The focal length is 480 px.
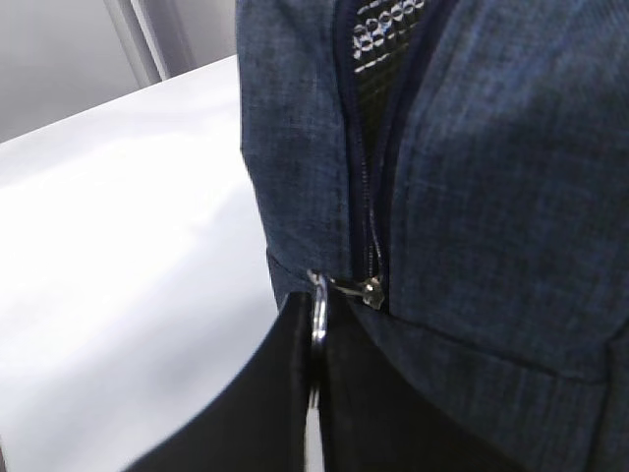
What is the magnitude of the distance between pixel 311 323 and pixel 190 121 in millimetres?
499

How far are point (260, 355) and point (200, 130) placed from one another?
1.550 ft

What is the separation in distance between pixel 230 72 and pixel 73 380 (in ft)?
1.723

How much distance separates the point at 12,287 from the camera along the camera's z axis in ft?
1.143

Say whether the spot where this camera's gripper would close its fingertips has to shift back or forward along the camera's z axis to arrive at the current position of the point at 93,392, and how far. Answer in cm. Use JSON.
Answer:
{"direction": "forward", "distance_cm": 12.8}

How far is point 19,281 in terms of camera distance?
0.353 metres

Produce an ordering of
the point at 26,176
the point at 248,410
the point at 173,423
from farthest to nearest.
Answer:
the point at 26,176 → the point at 173,423 → the point at 248,410

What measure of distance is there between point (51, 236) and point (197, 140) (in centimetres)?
17.2

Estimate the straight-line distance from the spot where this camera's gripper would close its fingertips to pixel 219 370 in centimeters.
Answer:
14.0

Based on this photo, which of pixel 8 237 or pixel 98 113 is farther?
pixel 98 113

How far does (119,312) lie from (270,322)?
10.3 centimetres

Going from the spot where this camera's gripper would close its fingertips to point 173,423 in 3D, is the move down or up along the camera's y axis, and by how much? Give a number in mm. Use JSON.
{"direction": "down", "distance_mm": 69}

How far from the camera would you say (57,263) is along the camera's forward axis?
0.363m

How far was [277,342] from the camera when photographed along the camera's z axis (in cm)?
9.2

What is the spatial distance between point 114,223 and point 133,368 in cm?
17.1

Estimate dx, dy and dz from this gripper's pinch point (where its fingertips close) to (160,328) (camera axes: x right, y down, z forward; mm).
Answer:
(-88, 38, 157)

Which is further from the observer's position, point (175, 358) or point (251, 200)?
point (251, 200)

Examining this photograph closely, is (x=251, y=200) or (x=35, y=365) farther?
(x=251, y=200)

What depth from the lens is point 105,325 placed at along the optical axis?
11.45 inches

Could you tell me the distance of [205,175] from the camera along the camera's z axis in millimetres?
434

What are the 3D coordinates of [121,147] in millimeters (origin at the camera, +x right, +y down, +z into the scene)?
(-215, -77, 534)

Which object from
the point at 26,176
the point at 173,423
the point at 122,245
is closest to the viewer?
the point at 173,423

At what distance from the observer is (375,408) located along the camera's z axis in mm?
72

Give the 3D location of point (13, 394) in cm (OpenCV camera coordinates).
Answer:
(-16.3, 9.5, 26.1)

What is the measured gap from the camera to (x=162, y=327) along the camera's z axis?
10.95 inches

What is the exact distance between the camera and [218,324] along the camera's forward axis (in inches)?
10.64

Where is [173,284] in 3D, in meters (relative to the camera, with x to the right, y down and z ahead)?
(-0.092, 0.043, 0.309)
